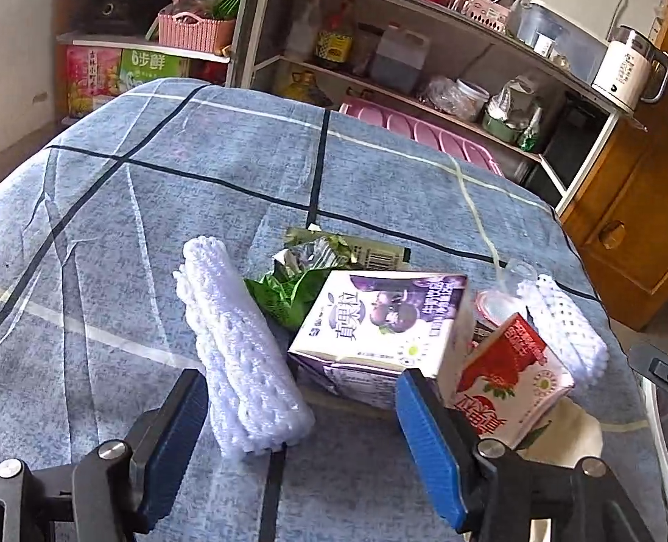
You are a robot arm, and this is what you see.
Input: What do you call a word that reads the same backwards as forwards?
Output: A palindrome
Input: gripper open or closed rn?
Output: Open
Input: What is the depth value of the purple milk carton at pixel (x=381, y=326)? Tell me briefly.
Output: 156 mm, roughly.
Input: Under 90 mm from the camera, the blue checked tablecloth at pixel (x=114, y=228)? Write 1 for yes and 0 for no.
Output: 0
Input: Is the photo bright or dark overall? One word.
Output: Bright
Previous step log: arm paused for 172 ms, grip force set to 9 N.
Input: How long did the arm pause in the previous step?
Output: The arm paused for 172 ms.
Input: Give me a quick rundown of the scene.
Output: A two-fingered gripper is over a table covered with a blue cloth that has dark and light lines. On the cloth are a few drink cartons, crumpled wrappers and white foam netting. Behind the table are shelves holding bottles, bags and baskets.
